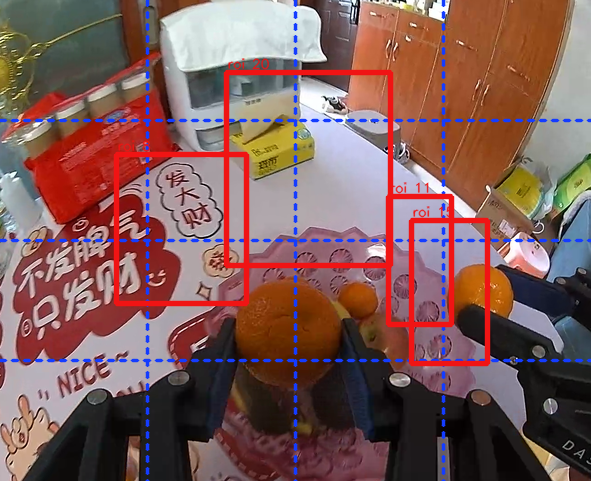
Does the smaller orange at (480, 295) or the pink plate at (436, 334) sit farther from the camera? the pink plate
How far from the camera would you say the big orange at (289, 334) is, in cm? 9.4 cm
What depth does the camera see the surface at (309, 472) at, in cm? 16.9 cm
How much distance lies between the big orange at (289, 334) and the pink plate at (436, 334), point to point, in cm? 25.3 cm
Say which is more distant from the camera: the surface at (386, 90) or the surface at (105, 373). the surface at (386, 90)
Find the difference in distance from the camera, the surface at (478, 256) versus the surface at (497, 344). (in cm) 31.5 cm
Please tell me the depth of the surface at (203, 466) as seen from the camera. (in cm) 20.8 cm
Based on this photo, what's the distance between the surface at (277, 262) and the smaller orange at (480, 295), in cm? 22.6 cm
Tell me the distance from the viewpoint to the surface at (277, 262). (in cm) 31.2 cm
